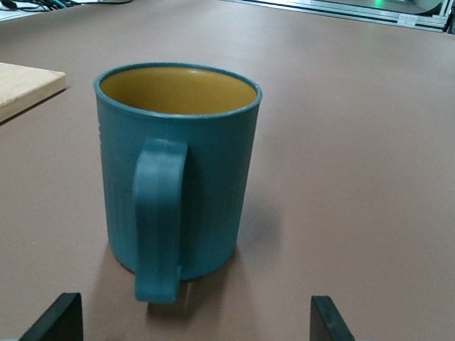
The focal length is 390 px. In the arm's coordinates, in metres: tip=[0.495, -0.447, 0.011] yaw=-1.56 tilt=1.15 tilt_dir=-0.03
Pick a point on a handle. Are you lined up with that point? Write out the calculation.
Handle: pixel (158, 176)
Where the gripper would land if it went straight down: (195, 335)
Offset right in the picture ≈ -0.018 m
Offset up in the picture ≈ 0.009 m
Picture right, in the arm's axes = (cos(yaw), sin(yaw)) = (cos(-1.56), sin(-1.56)) = (0.011, -1.000)
Picture up, in the arm's axes = (-sin(yaw), cos(yaw)) = (1.000, 0.011)
Move = offset right × picture right + offset up × picture up = -0.018 × (0.011, -1.000) + 0.009 × (1.000, 0.011) = (0.009, 0.018) m
Target = tip + move = (0.495, -0.447) + (0.009, 0.018) = (0.504, -0.429) m
Length of the move = √(0.009² + 0.018²) = 0.02012 m
Lined up (within 0.02 m)? 0.02012 ≥ 0.02, so no
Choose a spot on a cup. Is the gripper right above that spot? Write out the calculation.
Cup: pixel (178, 122)
Where the gripper would land if it went straight down: (195, 335)
Offset right in the picture ≈ -0.013 m
Offset up in the picture ≈ 0.031 m
Picture right, in the arm's axes = (cos(yaw), sin(yaw)) = (cos(-1.56), sin(-1.56)) = (0.011, -1.000)
Picture up, in the arm's axes = (-sin(yaw), cos(yaw)) = (1.000, 0.011)
Move = offset right × picture right + offset up × picture up = -0.013 × (0.011, -1.000) + 0.031 × (1.000, 0.011) = (0.031, 0.013) m
Target = tip + move = (0.495, -0.447) + (0.031, 0.013) = (0.526, -0.434) m
Length of the move = √(0.031² + 0.013²) = 0.034 m
Lined up (within 0.02 m)? 0.034 ≥ 0.02, so no
